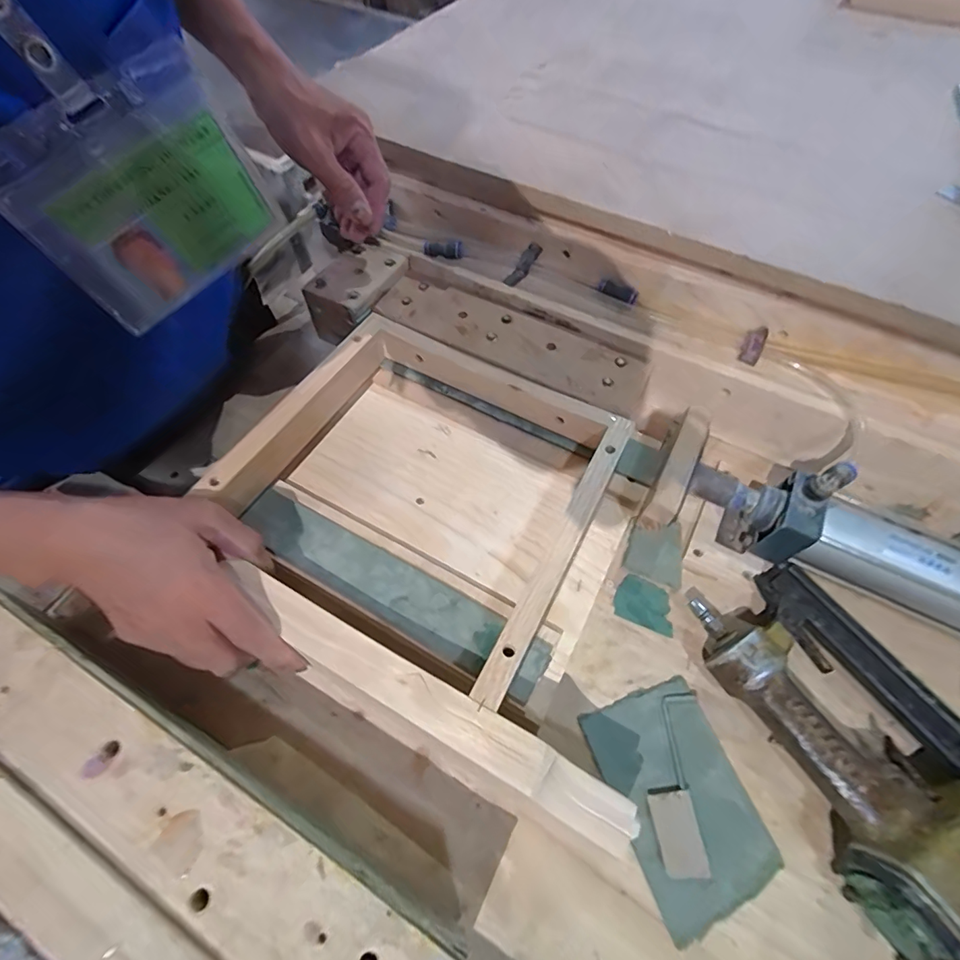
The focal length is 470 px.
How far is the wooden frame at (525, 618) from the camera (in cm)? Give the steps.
Edges: (248, 431), (633, 836)
Actual span: about 46.2 cm
Span in the image = sqrt((633 - 248)^2 + (836 - 431)^2) = 559 px
Depth = focal length * actual span / span in the image = 470 * 46.2 / 559 = 38.8 cm
